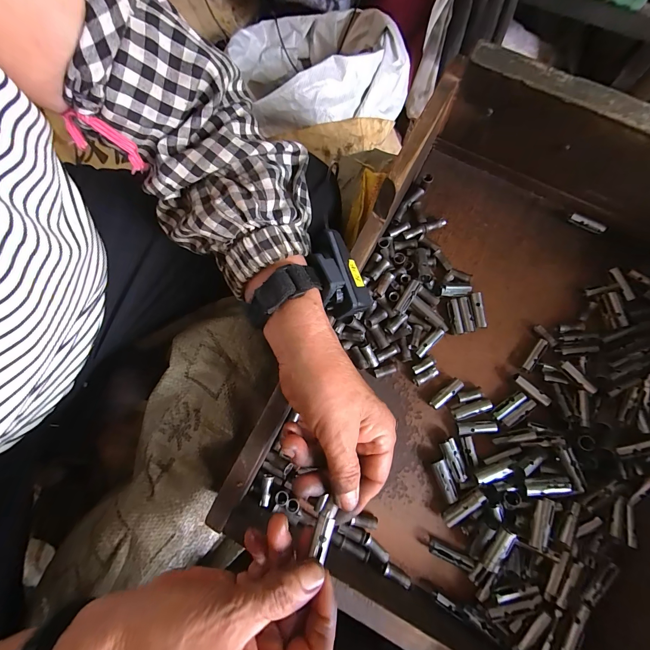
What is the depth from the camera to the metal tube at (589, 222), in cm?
34.9
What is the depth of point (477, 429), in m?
0.302
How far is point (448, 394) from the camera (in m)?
0.309
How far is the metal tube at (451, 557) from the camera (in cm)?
28.5
